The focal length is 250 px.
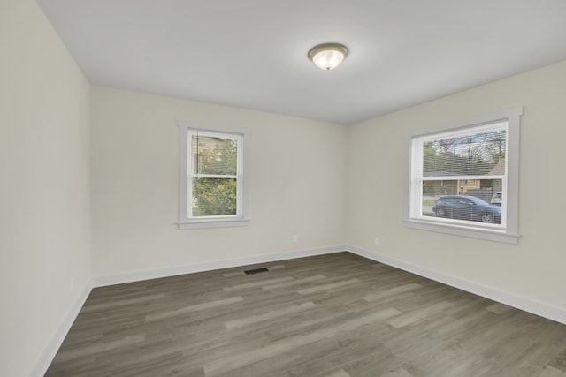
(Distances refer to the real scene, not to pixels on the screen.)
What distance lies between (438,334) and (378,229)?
2.36 m

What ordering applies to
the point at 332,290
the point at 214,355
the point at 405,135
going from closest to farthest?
the point at 214,355 → the point at 332,290 → the point at 405,135

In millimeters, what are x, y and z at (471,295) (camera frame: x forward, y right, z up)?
(3072, 2321, -1316)

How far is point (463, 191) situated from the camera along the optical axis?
11.2 feet

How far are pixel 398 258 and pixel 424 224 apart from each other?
76cm

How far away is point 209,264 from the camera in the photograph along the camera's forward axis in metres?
3.90

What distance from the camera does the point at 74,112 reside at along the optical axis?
2.55 meters

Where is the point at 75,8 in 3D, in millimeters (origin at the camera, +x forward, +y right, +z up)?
(1807, -1499, 1304)

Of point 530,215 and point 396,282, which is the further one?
point 396,282

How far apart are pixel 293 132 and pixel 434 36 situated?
2744 mm

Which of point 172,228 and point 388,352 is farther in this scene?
point 172,228

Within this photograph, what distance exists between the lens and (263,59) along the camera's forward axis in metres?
2.51

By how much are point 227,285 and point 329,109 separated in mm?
3122

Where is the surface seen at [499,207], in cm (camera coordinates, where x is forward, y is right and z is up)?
(305, 264, -24)

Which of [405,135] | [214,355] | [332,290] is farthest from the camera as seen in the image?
[405,135]

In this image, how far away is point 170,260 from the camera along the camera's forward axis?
3.65 meters

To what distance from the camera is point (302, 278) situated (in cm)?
362

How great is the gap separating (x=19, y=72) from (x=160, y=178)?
213 centimetres

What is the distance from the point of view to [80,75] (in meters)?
2.75

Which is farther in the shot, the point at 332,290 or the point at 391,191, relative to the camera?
the point at 391,191

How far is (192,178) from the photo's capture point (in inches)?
151

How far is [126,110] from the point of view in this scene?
132 inches

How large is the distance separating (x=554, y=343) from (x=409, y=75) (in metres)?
2.84
